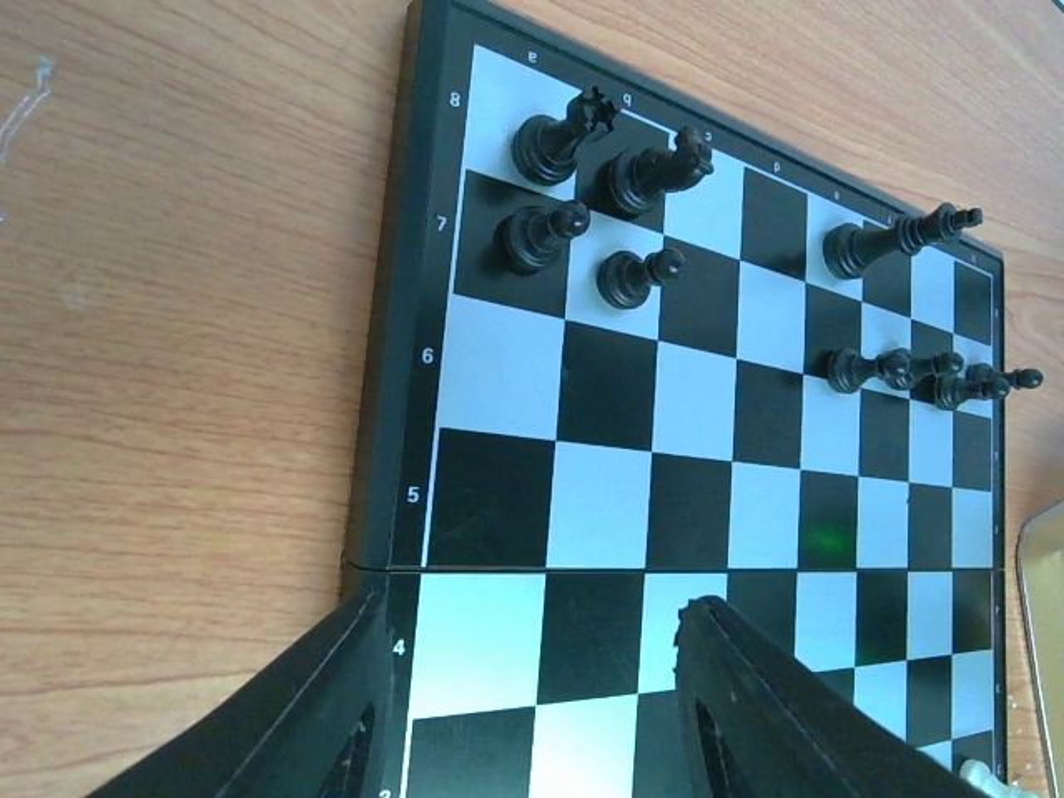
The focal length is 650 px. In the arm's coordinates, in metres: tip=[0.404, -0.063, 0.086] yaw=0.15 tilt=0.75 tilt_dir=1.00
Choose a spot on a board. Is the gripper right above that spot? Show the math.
Board: at (577, 466)
Going straight down, the gripper lands at: (401, 583)
Offset right in the picture: about 0.046 m
Offset up in the picture: about 0.025 m
Picture right, in the arm's axes = (cos(yaw), sin(yaw)) = (cos(0.15), sin(0.15)) = (0.989, 0.149)
Picture up, in the arm's axes = (-sin(yaw), cos(yaw)) = (-0.149, 0.989)
Move = offset right * picture right + offset up * picture up = 0.046 * (0.989, 0.149) + 0.025 * (-0.149, 0.989) = (0.042, 0.032) m
Target = tip + move = (0.404, -0.063) + (0.042, 0.032) = (0.446, -0.031) m
Distance to move = sqrt(0.042^2 + 0.032^2) = 0.053 m
Lined up (within 0.02 m)? 0.053 >= 0.02, so no
